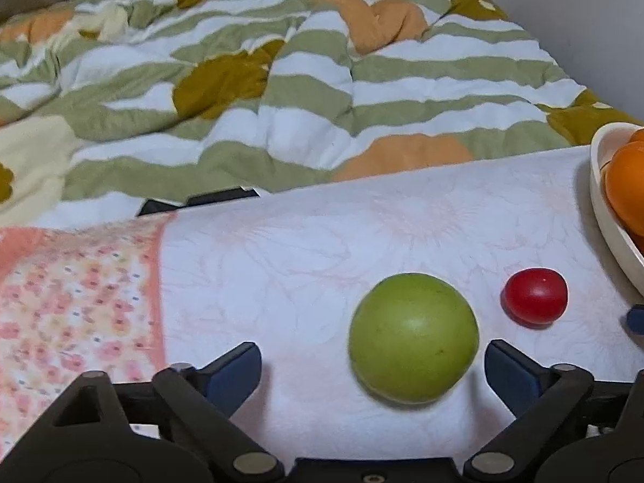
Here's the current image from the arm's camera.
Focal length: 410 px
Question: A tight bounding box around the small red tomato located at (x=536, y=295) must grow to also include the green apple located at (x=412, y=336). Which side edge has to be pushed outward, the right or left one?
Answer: left

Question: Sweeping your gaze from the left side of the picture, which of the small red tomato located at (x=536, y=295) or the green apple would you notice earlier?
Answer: the green apple

